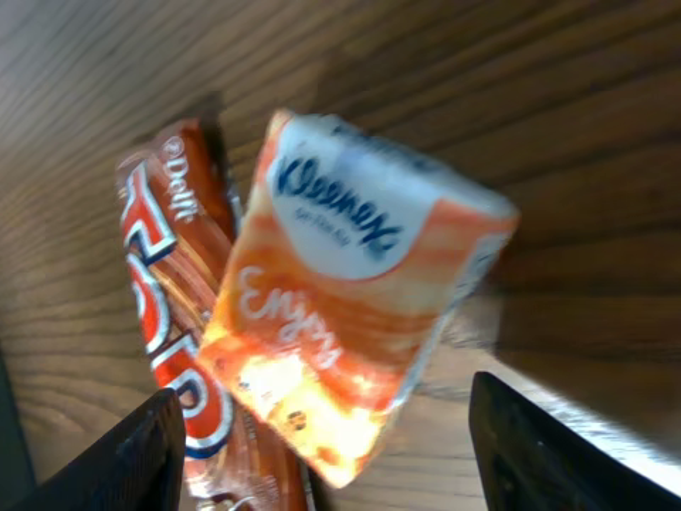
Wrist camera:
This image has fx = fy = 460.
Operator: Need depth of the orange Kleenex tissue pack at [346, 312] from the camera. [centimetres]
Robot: 9.4 centimeters
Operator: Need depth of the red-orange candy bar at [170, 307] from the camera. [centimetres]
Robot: 13.4 centimeters
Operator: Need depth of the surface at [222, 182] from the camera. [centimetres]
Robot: 14.3 centimeters
